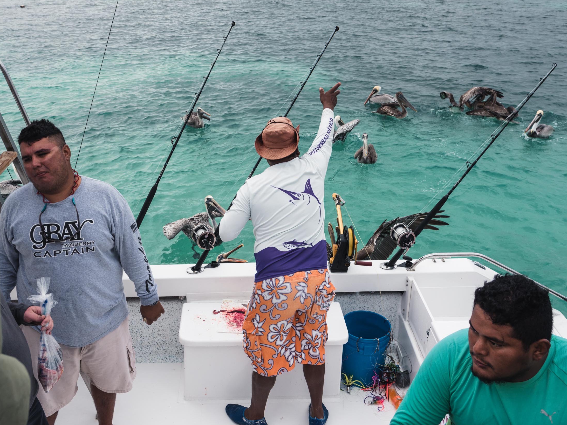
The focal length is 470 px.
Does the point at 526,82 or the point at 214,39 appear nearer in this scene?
the point at 526,82

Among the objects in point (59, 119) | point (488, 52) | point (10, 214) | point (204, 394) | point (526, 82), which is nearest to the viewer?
point (10, 214)

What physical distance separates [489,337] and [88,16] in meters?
22.4

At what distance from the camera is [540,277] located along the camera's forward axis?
664 centimetres

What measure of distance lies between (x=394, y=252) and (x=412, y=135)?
5.85 metres

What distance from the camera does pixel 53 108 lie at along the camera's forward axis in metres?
11.3

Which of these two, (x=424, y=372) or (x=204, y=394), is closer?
(x=424, y=372)

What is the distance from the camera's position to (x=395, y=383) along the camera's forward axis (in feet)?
9.40

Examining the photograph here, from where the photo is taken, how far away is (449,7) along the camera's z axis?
2348 cm

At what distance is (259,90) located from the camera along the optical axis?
12522mm

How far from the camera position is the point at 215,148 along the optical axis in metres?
10.1

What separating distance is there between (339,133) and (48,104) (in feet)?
24.3

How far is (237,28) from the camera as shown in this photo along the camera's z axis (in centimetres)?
1803

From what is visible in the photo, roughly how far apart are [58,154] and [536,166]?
9726mm

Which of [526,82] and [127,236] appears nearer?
[127,236]

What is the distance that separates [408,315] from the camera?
3.06 metres

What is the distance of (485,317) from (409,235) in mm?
1610

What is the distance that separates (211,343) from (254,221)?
81cm

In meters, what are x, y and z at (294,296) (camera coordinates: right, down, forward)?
(0.05, 0.39, 2.16)

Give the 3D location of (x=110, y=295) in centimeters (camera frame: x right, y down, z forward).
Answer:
(-78, 37, 209)

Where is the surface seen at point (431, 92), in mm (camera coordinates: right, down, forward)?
(4019, -3261, 12908)

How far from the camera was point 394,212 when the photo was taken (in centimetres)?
814

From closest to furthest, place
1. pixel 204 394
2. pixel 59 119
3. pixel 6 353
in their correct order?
pixel 6 353 < pixel 204 394 < pixel 59 119
